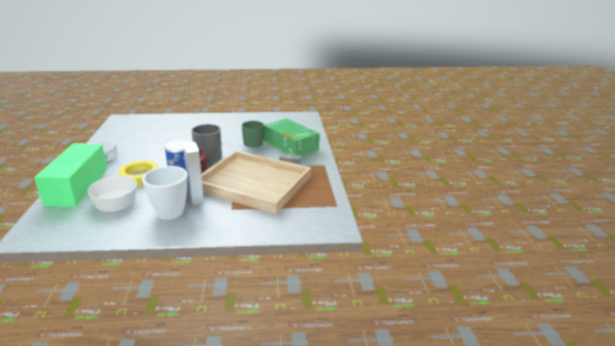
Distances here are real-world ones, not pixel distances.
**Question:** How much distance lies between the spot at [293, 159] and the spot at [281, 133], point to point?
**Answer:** About 12.1cm

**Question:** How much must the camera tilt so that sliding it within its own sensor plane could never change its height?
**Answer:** About 62°

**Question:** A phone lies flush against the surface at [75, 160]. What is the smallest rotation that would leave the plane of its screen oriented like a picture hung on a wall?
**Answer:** About 90°

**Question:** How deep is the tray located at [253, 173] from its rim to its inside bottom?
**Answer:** About 2.2cm

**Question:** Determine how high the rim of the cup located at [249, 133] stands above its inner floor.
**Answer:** About 6.5cm

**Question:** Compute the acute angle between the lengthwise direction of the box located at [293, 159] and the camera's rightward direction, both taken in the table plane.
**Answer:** About 10°

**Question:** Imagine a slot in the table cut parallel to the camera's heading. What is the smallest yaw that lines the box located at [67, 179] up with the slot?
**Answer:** About 2°

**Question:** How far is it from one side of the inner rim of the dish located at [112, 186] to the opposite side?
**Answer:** About 11.2cm

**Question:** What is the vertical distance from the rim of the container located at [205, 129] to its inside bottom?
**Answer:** About 8.3cm

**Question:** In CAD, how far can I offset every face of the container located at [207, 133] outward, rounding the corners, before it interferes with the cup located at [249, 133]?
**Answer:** About 8.5cm

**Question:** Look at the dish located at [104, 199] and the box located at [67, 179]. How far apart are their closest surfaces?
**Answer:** About 3.1cm

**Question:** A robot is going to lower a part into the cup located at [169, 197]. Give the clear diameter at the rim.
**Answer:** About 9.4cm

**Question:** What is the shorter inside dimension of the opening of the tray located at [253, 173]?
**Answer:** About 19.3cm

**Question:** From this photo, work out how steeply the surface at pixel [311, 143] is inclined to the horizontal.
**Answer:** About 90°

